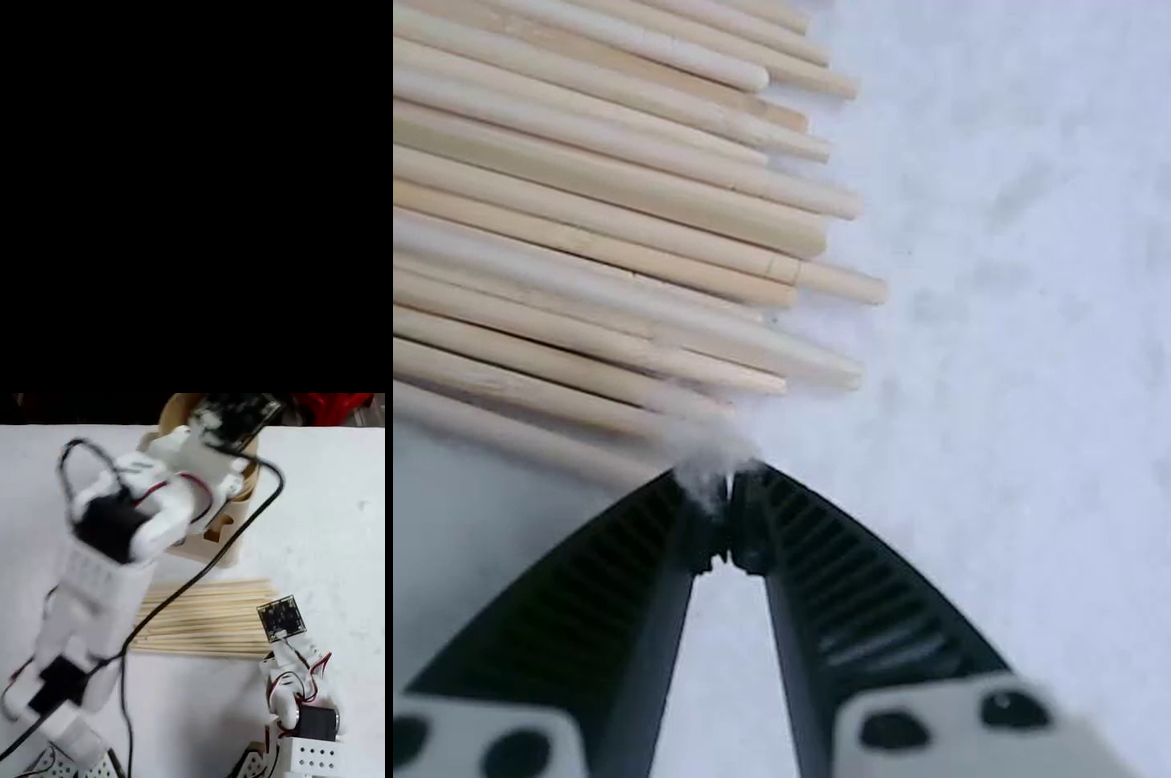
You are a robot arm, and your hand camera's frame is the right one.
| the wooden chopsticks at <519, 211> depth value | 143mm |
| estimated 3D distance, the spot at <531, 431> to the wooden chopsticks at <519, 211> | 42mm |
| line length the worktop at <1064, 324> to the spot at <964, 762> | 120mm |
